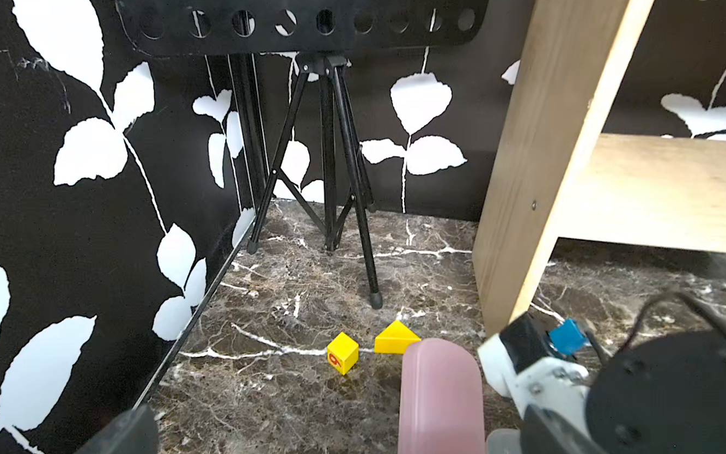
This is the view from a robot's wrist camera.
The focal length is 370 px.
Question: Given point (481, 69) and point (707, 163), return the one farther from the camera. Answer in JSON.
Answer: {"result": "point (481, 69)"}

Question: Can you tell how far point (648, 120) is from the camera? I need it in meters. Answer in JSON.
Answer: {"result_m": 0.592}

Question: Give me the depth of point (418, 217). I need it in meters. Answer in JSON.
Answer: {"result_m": 0.700}

